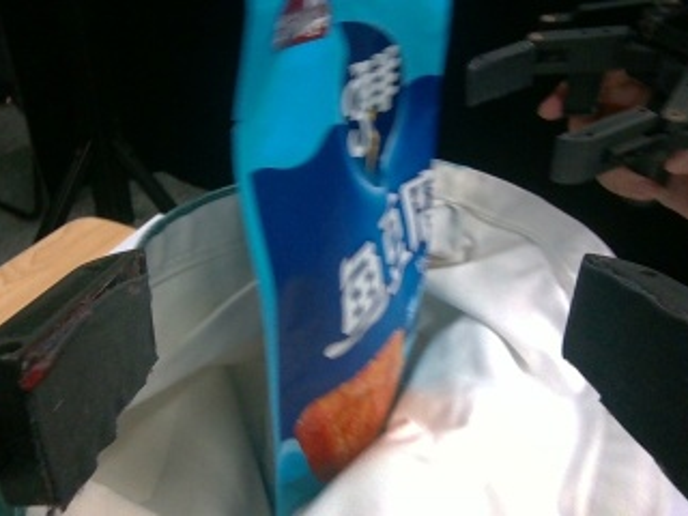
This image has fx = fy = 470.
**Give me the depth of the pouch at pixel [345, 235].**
~0.160 meters

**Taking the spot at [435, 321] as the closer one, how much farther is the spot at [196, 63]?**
~0.918 meters

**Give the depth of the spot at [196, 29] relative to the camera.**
~1.161 meters

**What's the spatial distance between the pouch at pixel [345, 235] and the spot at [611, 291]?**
~0.090 meters

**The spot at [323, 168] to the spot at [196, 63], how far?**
~1.241 meters

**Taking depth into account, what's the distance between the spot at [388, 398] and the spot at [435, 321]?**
~0.078 meters

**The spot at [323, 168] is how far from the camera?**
~0.143 meters

